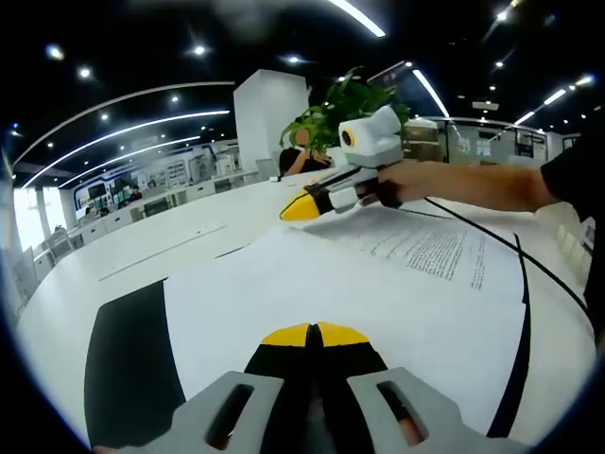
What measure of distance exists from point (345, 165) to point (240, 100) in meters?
3.88

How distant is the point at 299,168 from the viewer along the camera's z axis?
1.37m

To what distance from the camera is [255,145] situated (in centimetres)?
310.8

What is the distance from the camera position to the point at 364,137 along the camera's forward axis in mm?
221

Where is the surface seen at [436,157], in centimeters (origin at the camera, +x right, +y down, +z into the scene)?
(50.4, -29.6, 65.8)

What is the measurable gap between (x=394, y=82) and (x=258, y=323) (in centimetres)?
181.5

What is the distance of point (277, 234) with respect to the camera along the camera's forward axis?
0.29m

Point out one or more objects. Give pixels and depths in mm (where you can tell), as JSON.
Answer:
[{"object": "printed page", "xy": [435, 251], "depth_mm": 185}, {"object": "white table", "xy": [189, 227], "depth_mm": 404}, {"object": "black cover", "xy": [128, 364]}, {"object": "black cable", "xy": [538, 263]}, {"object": "potted plant", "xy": [350, 105], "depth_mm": 452}]

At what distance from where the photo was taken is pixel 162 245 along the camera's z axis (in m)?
0.31

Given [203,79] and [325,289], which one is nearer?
[325,289]

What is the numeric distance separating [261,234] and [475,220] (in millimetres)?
355

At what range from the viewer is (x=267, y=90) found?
8.832 ft

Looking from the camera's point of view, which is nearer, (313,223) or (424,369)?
(424,369)

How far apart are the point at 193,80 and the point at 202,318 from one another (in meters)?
4.14

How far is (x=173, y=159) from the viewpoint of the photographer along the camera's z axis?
431.1 cm

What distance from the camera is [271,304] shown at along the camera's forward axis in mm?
152

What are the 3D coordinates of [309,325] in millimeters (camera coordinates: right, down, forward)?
(-1, 54, 105)

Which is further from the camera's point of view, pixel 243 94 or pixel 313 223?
pixel 243 94
